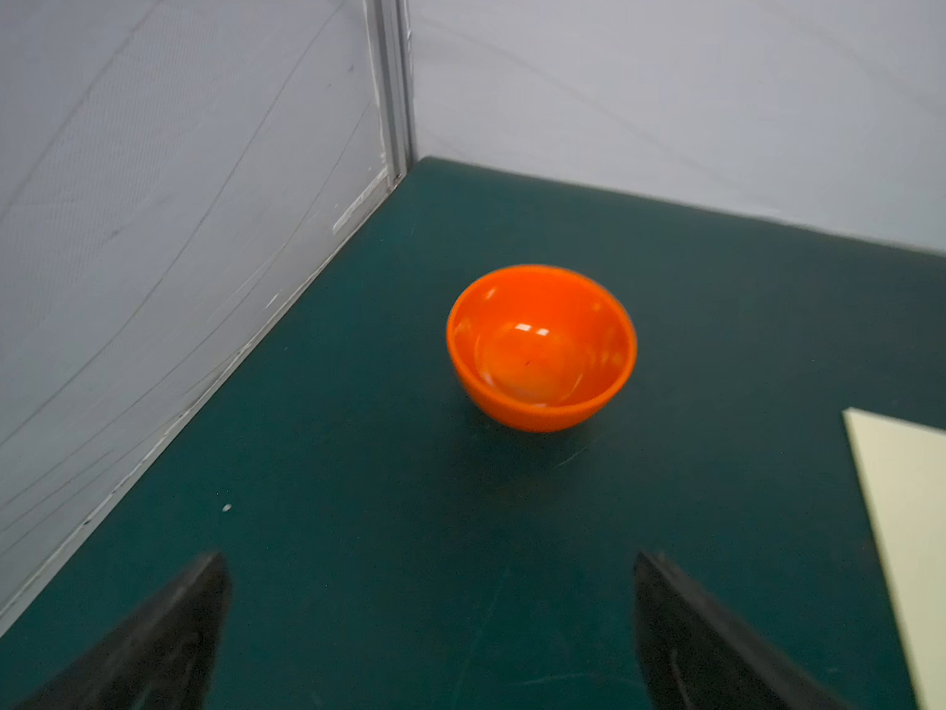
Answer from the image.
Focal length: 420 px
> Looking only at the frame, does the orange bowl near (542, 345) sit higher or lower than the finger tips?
The orange bowl near (542, 345) is higher in the frame.
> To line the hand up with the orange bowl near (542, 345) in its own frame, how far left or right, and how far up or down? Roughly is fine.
Go 8 cm right and 5 cm down.
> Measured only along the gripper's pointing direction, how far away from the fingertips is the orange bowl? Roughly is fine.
20 cm or so.
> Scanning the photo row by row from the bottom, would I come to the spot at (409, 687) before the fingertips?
Yes.
